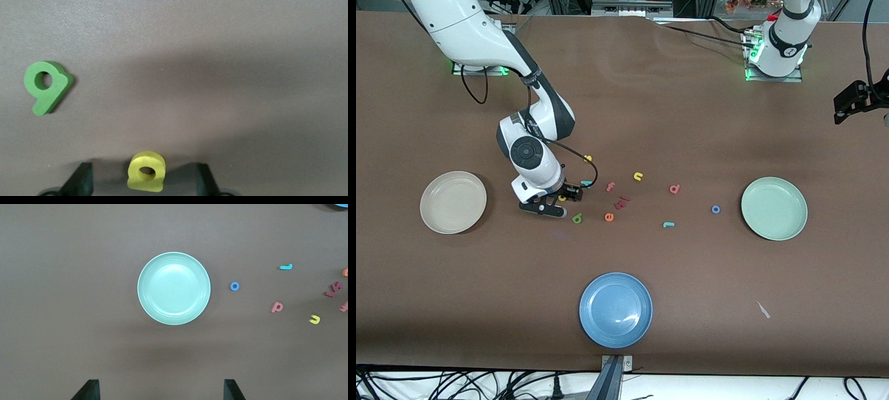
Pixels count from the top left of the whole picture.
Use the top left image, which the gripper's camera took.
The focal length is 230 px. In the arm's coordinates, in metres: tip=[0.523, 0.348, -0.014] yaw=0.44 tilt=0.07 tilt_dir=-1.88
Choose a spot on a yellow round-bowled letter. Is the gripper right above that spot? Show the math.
Yellow round-bowled letter: at (146, 170)
Spot straight below the gripper: (146, 173)
Gap right in the picture ≈ 0.001 m
Gap up in the picture ≈ 0.007 m
Picture right, in the arm's axes = (cos(yaw), sin(yaw)) = (cos(0.44), sin(0.44)) = (0.905, 0.426)
Picture up, in the arm's axes = (-sin(yaw), cos(yaw)) = (-0.426, 0.905)
Move = gap right · picture right + gap up · picture up = 0.001 · (0.905, 0.426) + 0.007 · (-0.426, 0.905) = (-0.002, 0.007) m
Goal = tip + move = (0.523, 0.348) + (-0.002, 0.007) = (0.521, 0.355) m
Length of the move = √((-0.002)² + 0.007²) = 0.007 m
Lined up (within 0.02 m)? 0.007 < 0.02, so yes
